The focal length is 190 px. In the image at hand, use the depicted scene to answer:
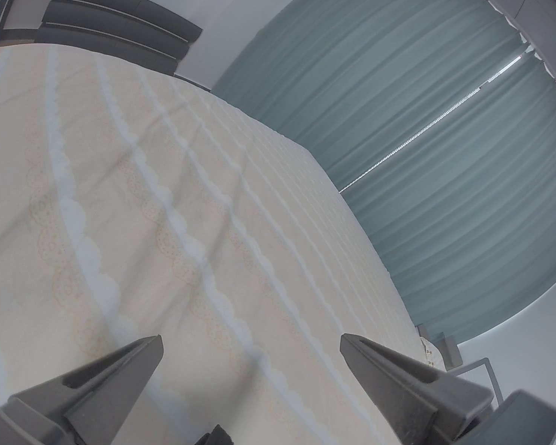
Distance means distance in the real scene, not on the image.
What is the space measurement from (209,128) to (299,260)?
0.270 metres

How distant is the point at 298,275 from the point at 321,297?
0.183 feet

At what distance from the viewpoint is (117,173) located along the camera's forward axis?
0.425ft

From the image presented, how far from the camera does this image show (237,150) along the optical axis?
34.4 centimetres

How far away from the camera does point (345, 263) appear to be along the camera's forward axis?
0.443 meters

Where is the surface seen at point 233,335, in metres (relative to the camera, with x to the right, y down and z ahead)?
(-0.034, 0.088, 0.134)

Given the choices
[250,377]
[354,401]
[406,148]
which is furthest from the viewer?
[406,148]

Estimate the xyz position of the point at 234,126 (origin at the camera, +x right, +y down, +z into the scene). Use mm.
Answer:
(-94, -222, 421)

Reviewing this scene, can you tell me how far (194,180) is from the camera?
8.00 inches

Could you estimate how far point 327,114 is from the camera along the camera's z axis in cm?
136.0

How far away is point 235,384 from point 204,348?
0.121 ft

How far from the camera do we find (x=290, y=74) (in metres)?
1.411

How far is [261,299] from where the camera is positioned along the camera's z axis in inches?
7.07

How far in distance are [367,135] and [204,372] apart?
1543 millimetres

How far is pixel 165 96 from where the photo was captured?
268 millimetres

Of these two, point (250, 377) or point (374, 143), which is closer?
point (250, 377)

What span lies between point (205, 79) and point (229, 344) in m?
2.282

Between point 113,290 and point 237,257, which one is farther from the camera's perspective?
point 237,257

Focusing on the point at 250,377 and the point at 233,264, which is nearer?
the point at 250,377

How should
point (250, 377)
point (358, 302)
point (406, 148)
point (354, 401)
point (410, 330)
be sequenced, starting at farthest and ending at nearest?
1. point (406, 148)
2. point (410, 330)
3. point (358, 302)
4. point (354, 401)
5. point (250, 377)

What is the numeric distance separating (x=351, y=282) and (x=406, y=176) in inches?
47.32

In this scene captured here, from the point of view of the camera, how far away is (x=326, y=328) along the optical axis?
0.239 m

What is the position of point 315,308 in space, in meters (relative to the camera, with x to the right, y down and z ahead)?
(0.053, 0.113, 0.245)
